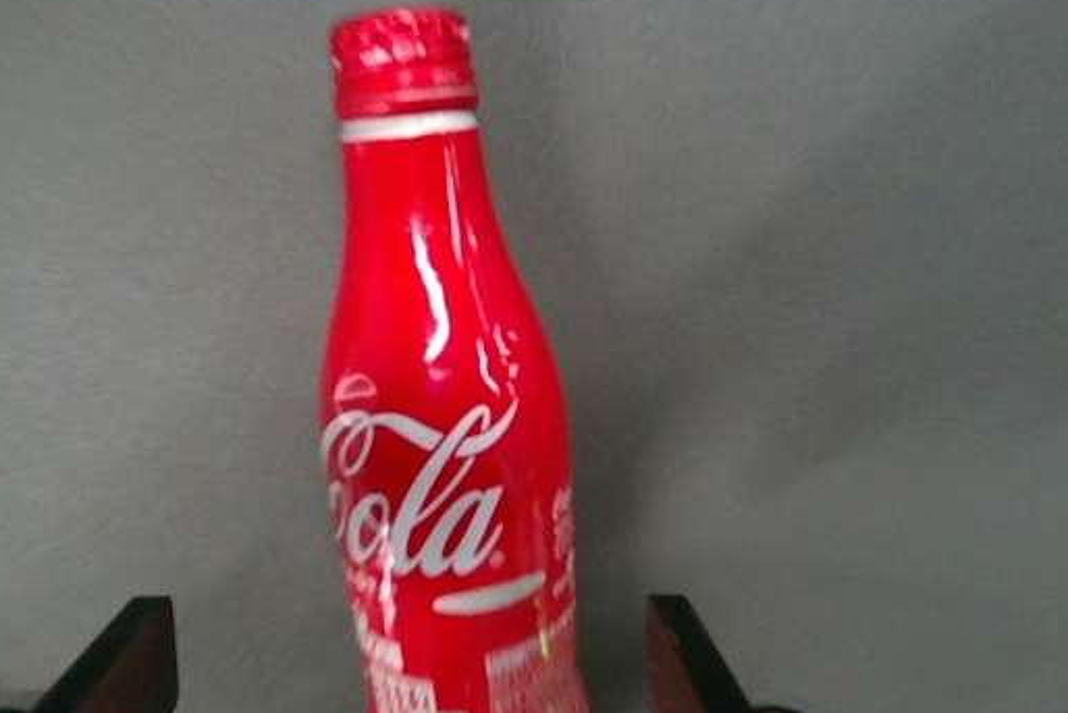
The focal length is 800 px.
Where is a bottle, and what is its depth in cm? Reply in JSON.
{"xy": [445, 504], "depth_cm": 13.3}
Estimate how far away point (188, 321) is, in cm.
18.7
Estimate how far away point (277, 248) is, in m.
0.183
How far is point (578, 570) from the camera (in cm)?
19.6
